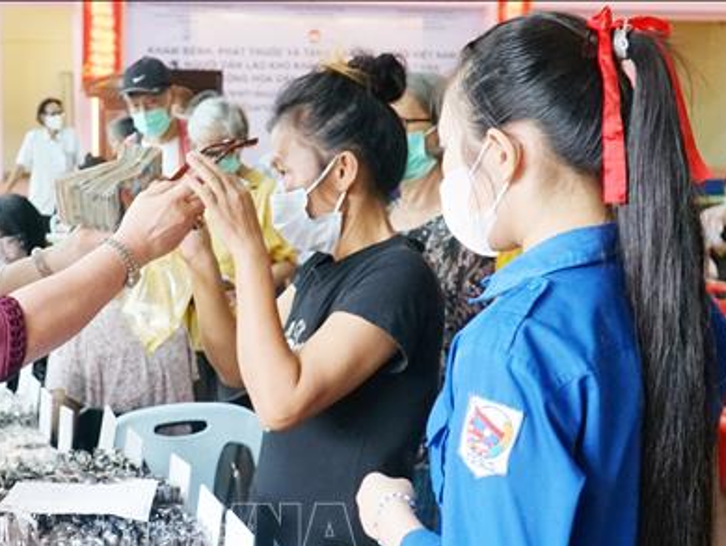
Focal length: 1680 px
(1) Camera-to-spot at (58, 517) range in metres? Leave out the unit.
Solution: 2.58
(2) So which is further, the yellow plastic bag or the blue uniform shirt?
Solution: yellow plastic bag
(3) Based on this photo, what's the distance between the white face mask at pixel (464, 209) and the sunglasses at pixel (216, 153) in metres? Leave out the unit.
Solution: 0.65
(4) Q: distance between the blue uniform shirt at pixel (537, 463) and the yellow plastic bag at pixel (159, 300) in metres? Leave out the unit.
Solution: 1.57
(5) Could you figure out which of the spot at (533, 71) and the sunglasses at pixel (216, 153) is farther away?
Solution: sunglasses at pixel (216, 153)
